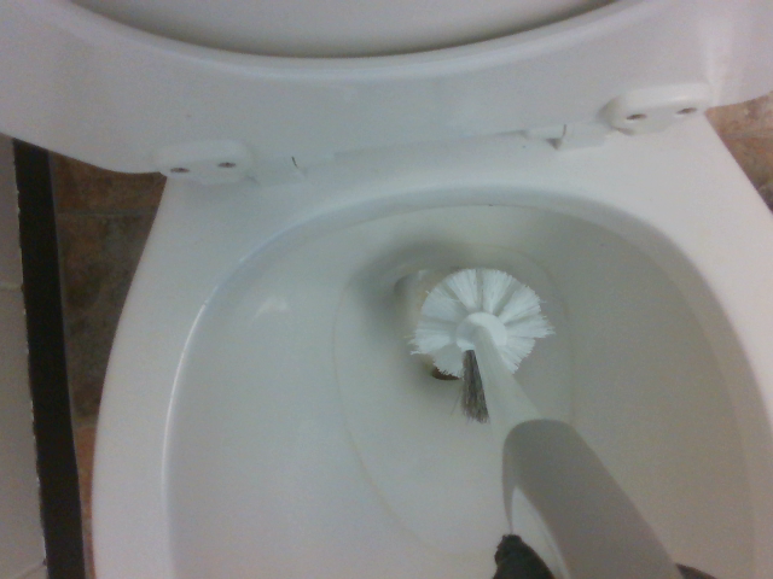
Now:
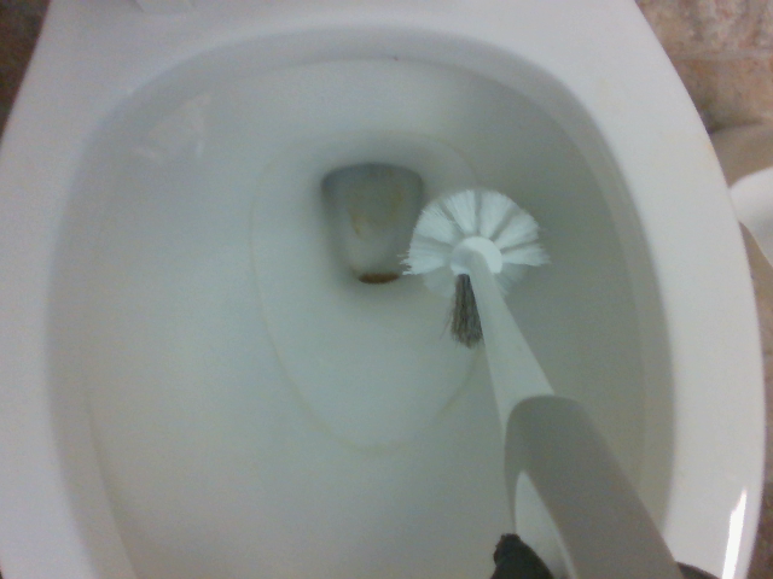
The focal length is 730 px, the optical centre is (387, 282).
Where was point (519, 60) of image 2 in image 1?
[619, 213]
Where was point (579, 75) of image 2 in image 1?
[681, 229]
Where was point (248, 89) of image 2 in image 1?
[344, 233]
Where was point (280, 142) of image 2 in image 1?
[364, 263]
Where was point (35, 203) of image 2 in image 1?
[161, 370]
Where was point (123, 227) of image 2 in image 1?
[231, 372]
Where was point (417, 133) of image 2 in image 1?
[494, 246]
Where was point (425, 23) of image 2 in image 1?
[525, 182]
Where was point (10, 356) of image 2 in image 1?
[141, 521]
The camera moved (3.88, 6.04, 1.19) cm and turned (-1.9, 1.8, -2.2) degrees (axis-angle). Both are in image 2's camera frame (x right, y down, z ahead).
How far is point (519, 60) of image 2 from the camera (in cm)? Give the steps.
Same point in image 1: (619, 213)
Lens distortion: small
Corrected for the turn = (619, 213) rotated by (1.9, -1.8, 2.2) degrees = (598, 198)
Disparity in y = 198 - 60 = 138 px
Pixels from centre = 198 - 282 = -84 px
Depth = (focal length * move down - pixels from centre * move ahead) / disparity = (730 * 6.04 - (-84) * 1.19) / 138 = (4409.2 - (-99.96)) / 138 = 4509.16 / 138 = 32.7 cm
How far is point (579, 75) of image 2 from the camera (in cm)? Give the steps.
Same point in image 1: (681, 229)
Lens distortion: small
Corrected for the turn = (681, 229) rotated by (1.9, -1.8, 2.2) degrees = (658, 216)
Disparity in y = 216 - 75 = 141 px
Pixels from centre = 216 - 282 = -66 px
Depth = (focal length * move down - pixels from centre * move ahead) / disparity = (730 * 6.04 - (-66) * 1.19) / 141 = (4409.2 - (-78.54)) / 141 = 4487.74 / 141 = 31.8 cm
